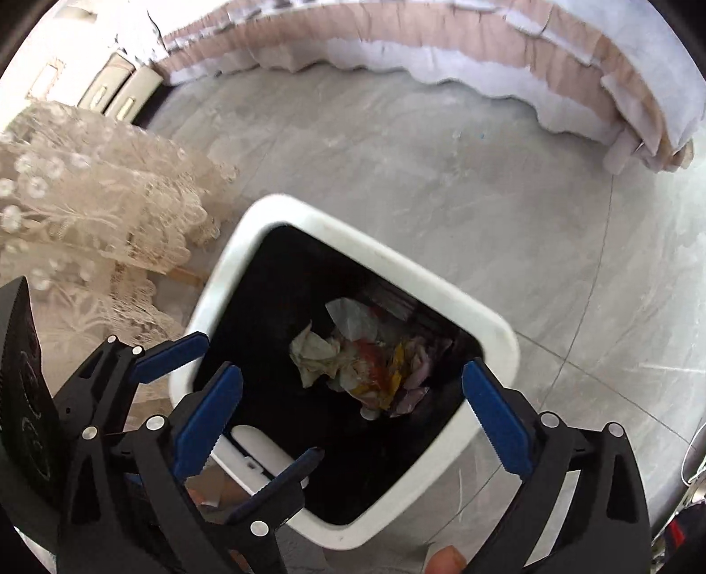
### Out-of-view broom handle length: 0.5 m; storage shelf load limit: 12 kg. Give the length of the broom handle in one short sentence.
The broom handle is 0.5 m long.

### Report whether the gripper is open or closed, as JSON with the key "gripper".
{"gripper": "open"}

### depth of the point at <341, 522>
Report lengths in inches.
5.9 inches

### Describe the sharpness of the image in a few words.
Somewhat soft, with little fine detail

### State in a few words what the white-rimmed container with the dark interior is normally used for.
Holding rubbish

